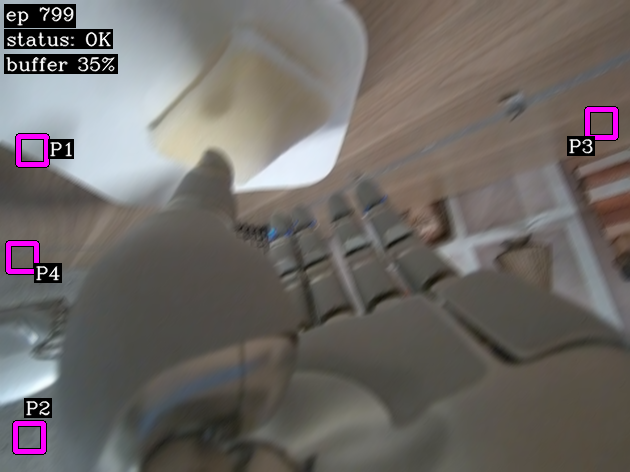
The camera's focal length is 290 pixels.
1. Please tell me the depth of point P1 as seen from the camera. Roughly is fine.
177 millimeters
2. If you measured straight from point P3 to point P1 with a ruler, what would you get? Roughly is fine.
534 millimeters
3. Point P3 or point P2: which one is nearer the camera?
point P3
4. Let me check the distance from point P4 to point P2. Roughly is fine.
344 millimeters
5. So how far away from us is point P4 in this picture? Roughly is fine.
470 millimeters
